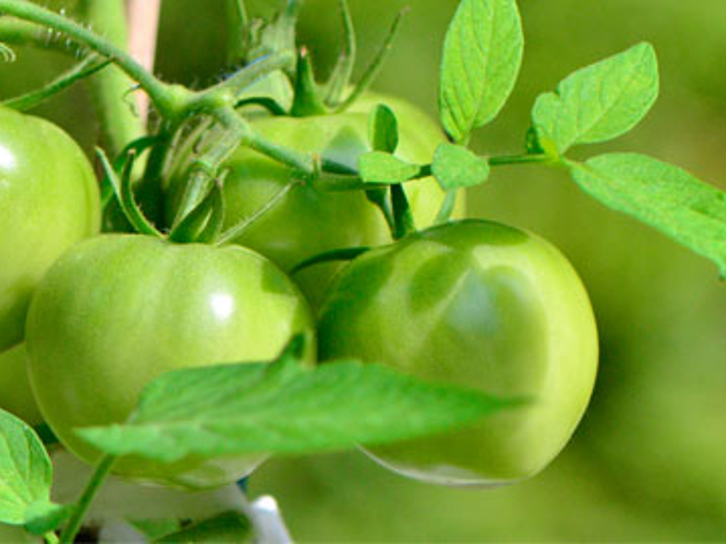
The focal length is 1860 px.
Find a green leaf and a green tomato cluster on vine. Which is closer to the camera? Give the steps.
Green leaf: pixel (284, 409), depth ≈ 36.0 cm
Green tomato cluster on vine: pixel (160, 308), depth ≈ 43.9 cm
Depths: 36.0 < 43.9
Answer: green leaf
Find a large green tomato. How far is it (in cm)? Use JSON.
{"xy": [150, 334], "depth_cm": 43.8}
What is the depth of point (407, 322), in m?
0.443
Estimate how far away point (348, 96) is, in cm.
54.9
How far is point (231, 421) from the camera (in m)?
0.363
